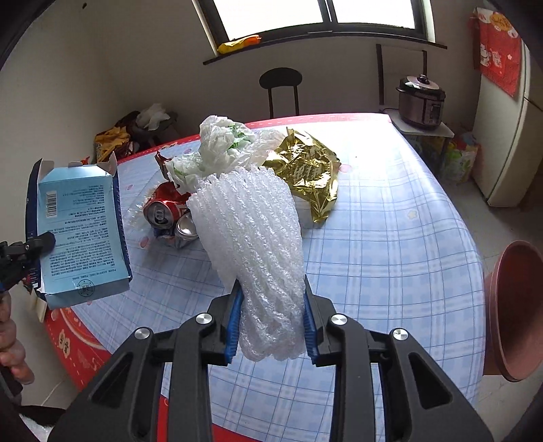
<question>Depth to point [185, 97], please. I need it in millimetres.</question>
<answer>About 1126 mm</answer>
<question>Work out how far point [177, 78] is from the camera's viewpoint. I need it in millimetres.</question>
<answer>About 1012 mm</answer>
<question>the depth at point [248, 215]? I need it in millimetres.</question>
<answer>About 129 mm</answer>
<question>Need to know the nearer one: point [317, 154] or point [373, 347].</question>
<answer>Point [373, 347]</answer>
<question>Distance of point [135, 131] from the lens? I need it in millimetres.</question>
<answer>About 1010 mm</answer>
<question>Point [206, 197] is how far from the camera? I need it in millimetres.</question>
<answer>About 132 mm</answer>
